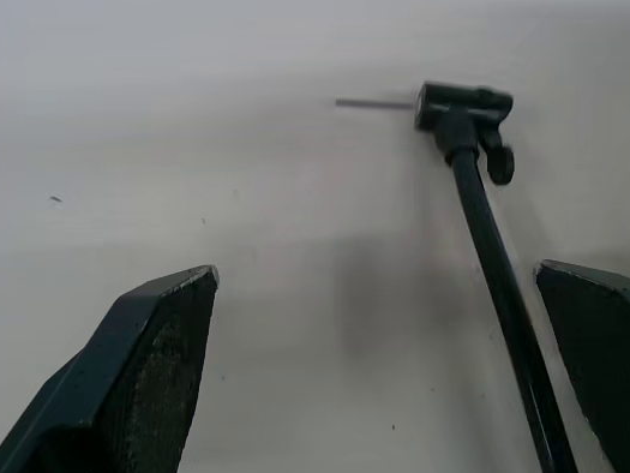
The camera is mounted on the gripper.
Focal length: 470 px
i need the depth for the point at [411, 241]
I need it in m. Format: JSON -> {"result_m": 0.142}
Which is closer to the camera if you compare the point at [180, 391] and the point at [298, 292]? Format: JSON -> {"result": "point at [180, 391]"}
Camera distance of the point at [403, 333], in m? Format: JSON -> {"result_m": 0.128}
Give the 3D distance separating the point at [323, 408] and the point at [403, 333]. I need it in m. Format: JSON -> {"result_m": 0.030}
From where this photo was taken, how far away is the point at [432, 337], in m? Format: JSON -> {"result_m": 0.127}
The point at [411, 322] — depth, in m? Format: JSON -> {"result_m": 0.130}
